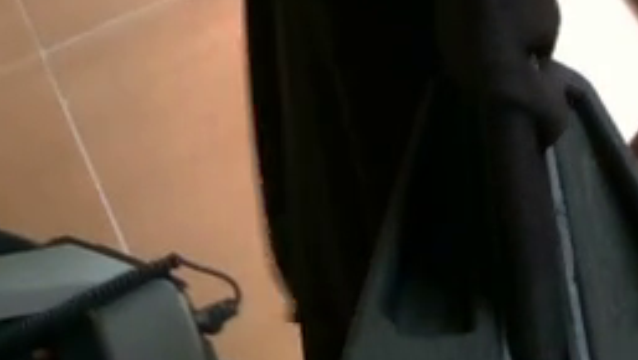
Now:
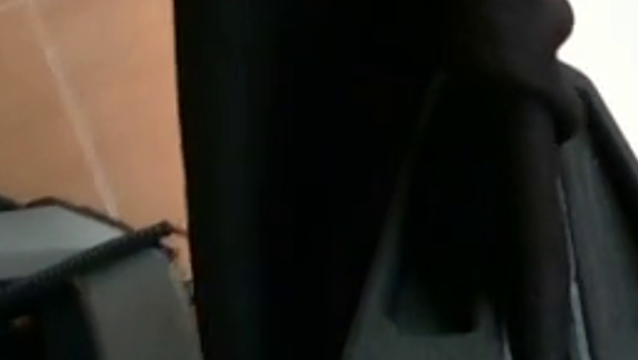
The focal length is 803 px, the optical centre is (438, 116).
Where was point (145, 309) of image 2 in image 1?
[156, 337]
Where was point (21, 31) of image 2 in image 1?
[36, 84]
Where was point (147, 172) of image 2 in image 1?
[154, 212]
